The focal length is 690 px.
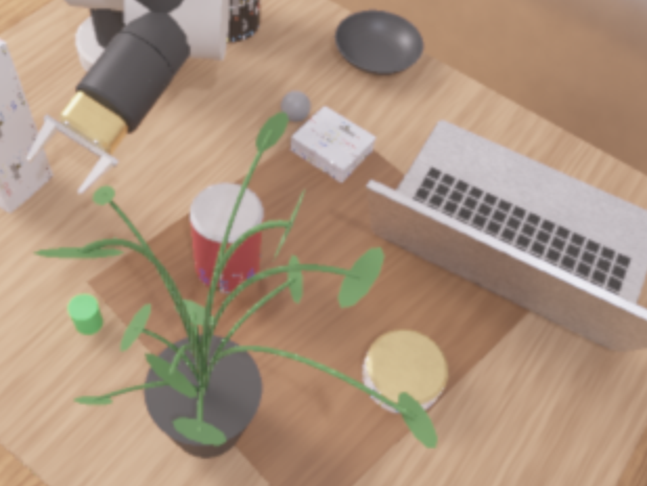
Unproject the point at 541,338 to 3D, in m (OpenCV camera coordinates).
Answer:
(0.246, 0.108, 0.791)

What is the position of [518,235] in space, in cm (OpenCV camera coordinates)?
(23.4, -0.8, 84.9)

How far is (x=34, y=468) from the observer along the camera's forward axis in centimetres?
64.9

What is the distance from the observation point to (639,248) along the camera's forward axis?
2.816 feet

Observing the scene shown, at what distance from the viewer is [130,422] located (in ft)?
2.25

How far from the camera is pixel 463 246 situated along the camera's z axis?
0.68 metres

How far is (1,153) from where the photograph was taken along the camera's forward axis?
29.16 inches

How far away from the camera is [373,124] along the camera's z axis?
944 mm

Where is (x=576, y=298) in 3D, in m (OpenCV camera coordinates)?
(0.234, 0.052, 0.652)

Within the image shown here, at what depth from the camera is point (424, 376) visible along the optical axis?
708 mm

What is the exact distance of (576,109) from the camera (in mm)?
1109

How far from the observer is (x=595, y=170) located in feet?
3.09

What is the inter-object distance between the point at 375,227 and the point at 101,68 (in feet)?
1.12
